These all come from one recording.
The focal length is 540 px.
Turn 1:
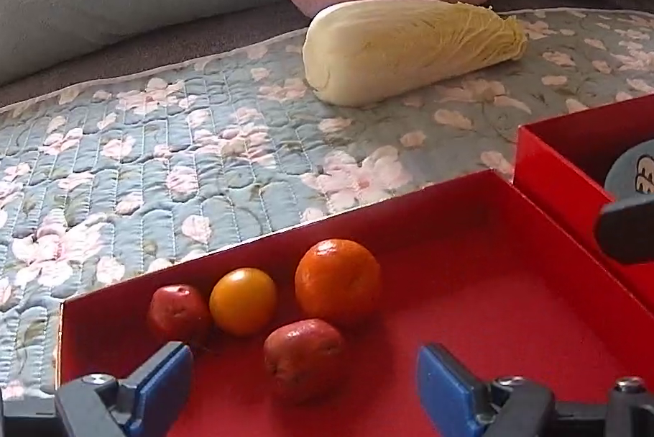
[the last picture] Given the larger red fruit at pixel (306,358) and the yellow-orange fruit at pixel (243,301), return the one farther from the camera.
the yellow-orange fruit
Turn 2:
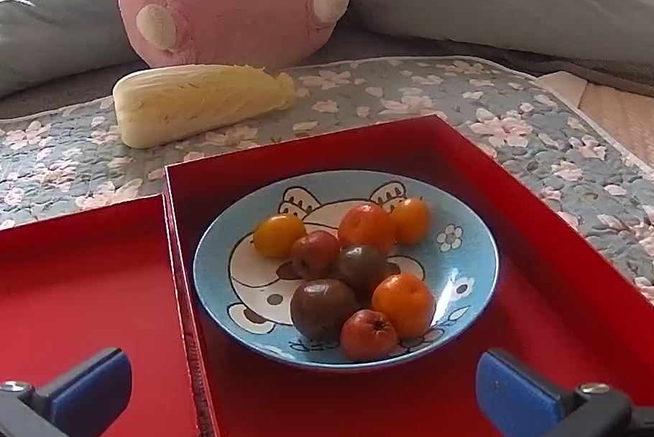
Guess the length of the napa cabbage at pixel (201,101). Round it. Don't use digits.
eight inches
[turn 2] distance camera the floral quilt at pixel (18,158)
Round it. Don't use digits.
twenty-three inches
